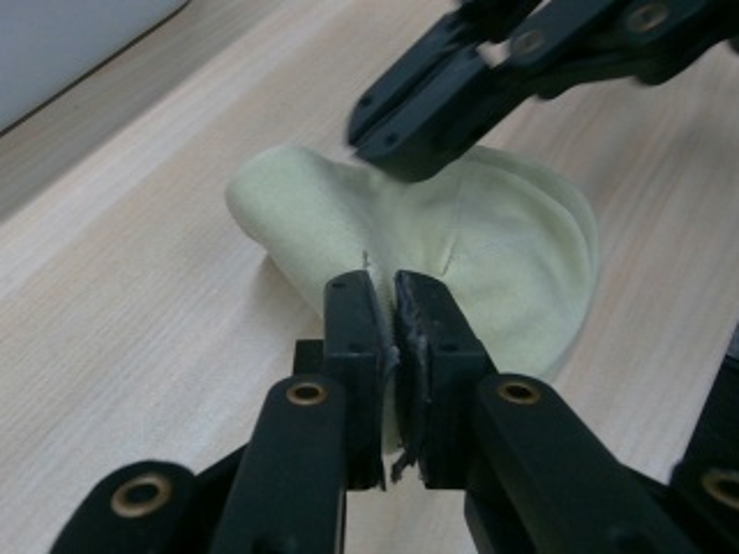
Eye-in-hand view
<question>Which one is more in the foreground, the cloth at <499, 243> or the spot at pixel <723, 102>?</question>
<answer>the cloth at <499, 243></answer>
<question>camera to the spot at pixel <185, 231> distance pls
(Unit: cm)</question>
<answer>16.6 cm</answer>
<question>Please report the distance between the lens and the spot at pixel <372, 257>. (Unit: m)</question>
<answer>0.108 m</answer>
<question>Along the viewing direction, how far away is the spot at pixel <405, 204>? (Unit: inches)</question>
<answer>5.4 in</answer>
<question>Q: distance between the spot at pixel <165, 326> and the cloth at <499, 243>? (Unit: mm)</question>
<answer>101 mm</answer>
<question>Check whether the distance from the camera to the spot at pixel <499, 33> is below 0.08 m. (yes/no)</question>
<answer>no</answer>
